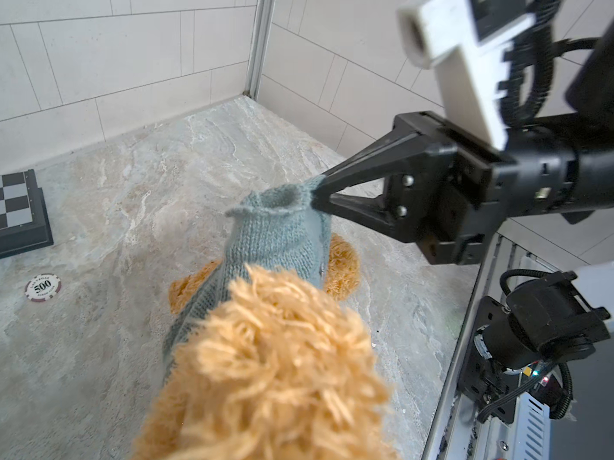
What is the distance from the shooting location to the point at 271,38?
2.600 ft

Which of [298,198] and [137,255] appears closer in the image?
[298,198]

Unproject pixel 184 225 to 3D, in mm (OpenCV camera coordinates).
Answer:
(-214, -7, 470)

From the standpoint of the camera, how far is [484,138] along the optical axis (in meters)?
0.19

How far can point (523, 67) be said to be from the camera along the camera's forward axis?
0.18 meters

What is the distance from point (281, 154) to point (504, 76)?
555 mm

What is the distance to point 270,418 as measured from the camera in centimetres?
5.9

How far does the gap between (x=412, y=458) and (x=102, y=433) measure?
1.172 feet

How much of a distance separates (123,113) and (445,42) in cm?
63.9

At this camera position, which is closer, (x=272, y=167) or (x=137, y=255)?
(x=137, y=255)

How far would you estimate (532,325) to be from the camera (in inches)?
16.14

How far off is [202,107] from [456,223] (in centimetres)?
74.7

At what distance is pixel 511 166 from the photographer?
17.3 cm

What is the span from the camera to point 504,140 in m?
0.18

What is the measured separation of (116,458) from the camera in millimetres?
257

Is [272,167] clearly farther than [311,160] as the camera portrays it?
No

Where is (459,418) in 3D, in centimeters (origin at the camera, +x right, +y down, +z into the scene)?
(19.8, 23.6, 42.1)
